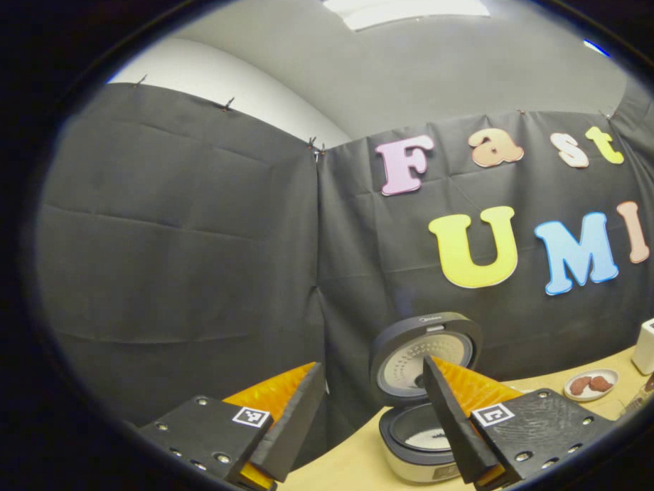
Quick one: pixel (510,159) nearer the lens than pixel (305,192)? (Y/N) Y
Taking 60 centimetres as the threshold, is pixel (346,219) beyond it from the camera? (Y/N) Y
Range to pixel (365,146) in cm? A rough figure will do. 117 centimetres, roughly.
Pixel (347,146) from pixel (354,179), distance in cm? A rough figure will do. Around 30 centimetres, point to point.
